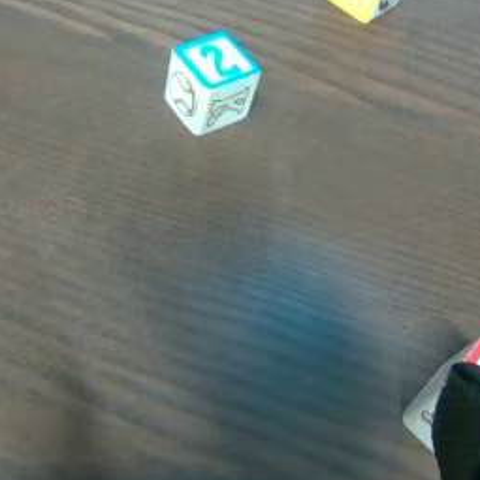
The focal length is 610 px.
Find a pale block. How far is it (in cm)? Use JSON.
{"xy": [211, 66], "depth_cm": 26.0}
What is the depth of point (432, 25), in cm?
34.8
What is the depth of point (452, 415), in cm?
9.0
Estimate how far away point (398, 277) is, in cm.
24.4
